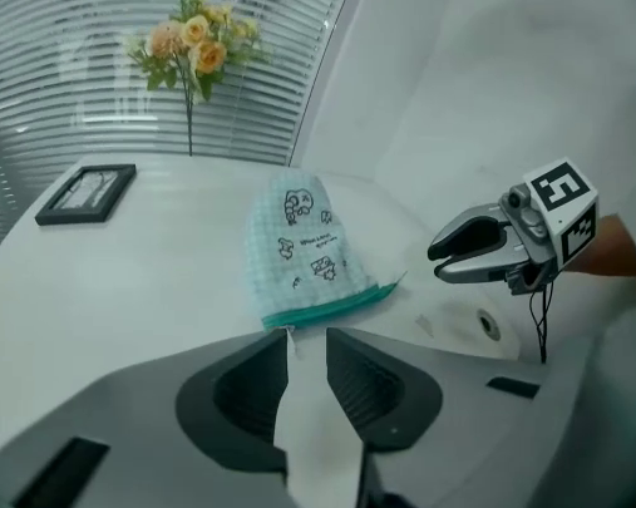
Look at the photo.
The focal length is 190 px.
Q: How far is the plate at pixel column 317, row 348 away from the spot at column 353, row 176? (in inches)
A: I don't see the plate anywhere in the frame.
Q: The pouch and the spot at column 178, row 124: which one is nearer to the camera?
A: The pouch is nearer the lens.
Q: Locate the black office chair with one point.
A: I can't find the black office chair in this picture.
Q: How far is the spot at column 314, row 407 located from the spot at column 196, row 246? (in inches)
A: Straight line: 7.9 inches.
